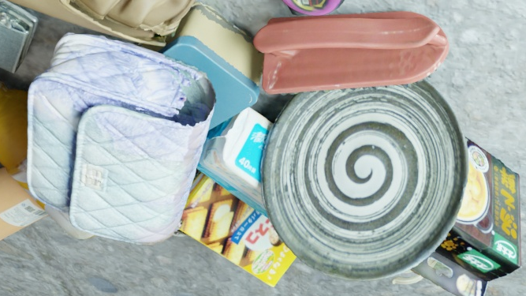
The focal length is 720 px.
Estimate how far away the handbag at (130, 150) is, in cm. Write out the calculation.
Edges: (119, 40), (119, 241)
Physical size: about 16.4 cm
Size in pixels = 241 - 40 = 201 px
Distance from the camera = focal length * physical size / size in pixels = 720 * 16.4 / 201 = 58.7 cm
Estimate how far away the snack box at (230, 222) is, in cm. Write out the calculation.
Edges: (187, 199), (292, 263)
Physical size: about 12.6 cm
Size in pixels = sqrt((292 - 187)^2 + (263 - 199)^2) = 123 px
Distance from the camera = focal length * physical size / size in pixels = 720 * 12.6 / 123 = 73.8 cm
